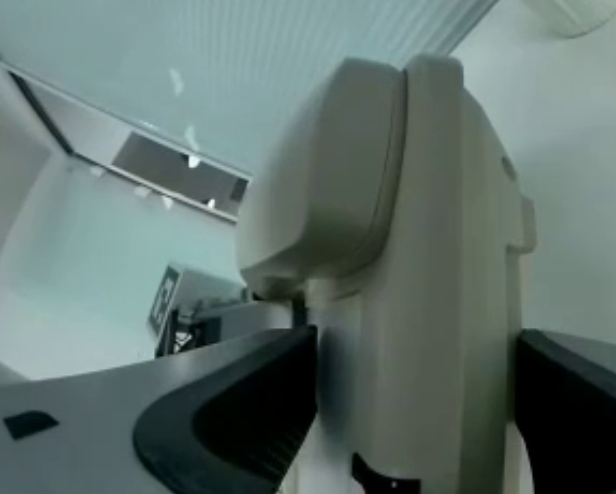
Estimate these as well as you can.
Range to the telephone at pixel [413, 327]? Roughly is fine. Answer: Somewhere near 7 cm.
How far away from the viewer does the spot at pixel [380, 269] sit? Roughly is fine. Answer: Approximately 8 cm.
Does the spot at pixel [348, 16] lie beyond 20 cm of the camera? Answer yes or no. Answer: Yes
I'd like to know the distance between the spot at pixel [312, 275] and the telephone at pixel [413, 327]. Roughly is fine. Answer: Close to 4 cm.
